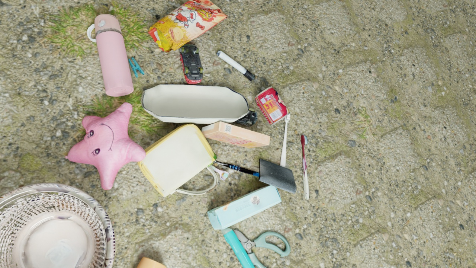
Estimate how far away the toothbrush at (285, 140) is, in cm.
96.8
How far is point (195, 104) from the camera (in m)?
0.84
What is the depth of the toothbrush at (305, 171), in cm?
97.3
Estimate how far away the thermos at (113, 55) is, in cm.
84.2
